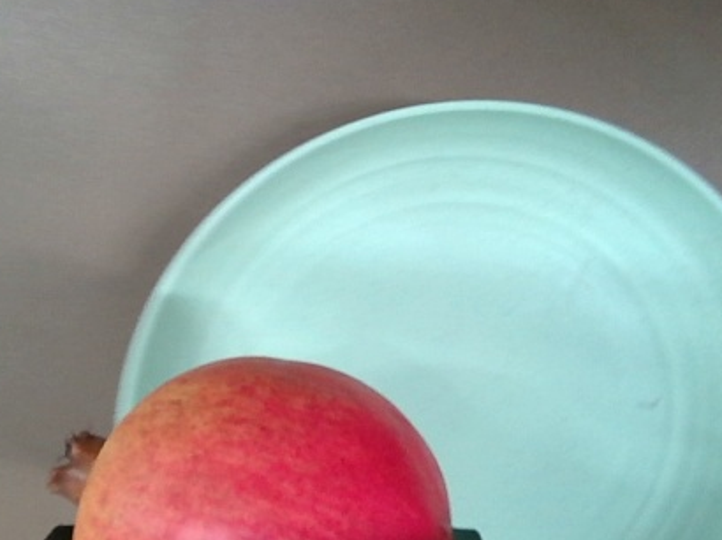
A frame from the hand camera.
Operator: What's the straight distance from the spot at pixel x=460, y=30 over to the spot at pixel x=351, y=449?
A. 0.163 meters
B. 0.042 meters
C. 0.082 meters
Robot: A
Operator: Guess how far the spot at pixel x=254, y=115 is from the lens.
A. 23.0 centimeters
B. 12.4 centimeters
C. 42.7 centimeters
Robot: A
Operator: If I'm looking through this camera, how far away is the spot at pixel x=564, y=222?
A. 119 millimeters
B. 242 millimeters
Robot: B
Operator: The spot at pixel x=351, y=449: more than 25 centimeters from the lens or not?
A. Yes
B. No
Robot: B
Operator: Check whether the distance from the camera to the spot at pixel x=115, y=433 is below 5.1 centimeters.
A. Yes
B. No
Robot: B
